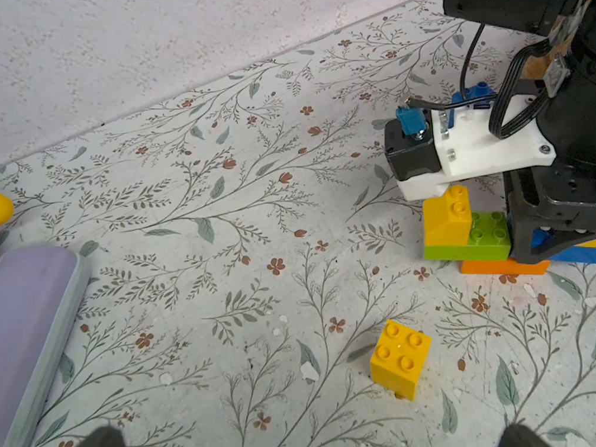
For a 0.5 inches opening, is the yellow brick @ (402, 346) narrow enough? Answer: Nope
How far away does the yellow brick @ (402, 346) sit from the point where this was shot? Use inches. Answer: 10.4
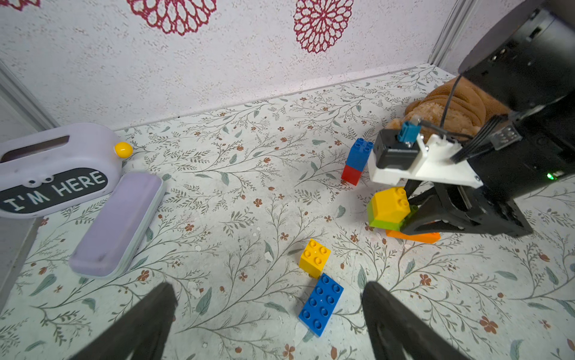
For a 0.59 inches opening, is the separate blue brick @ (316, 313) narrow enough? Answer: Nope
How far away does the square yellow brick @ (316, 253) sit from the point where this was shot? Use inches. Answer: 10.8
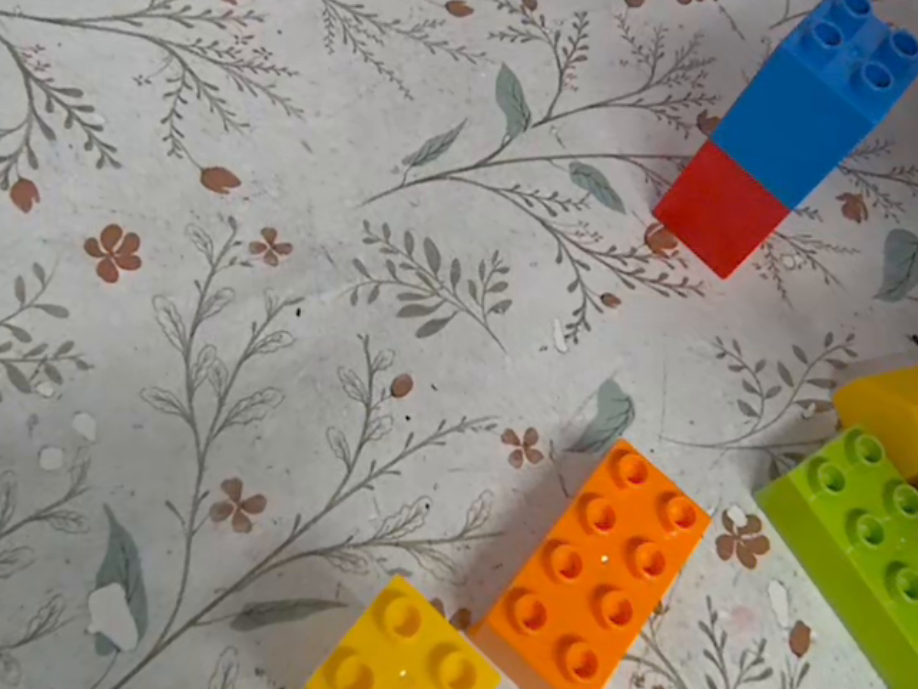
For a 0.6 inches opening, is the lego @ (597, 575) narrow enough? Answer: Nope
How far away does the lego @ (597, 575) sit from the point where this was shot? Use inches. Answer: 9.5
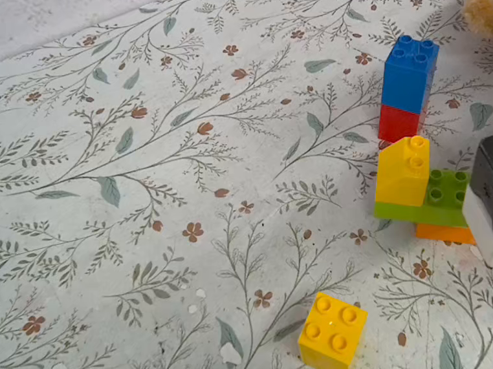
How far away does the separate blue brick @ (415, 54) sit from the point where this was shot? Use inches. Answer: 12.4
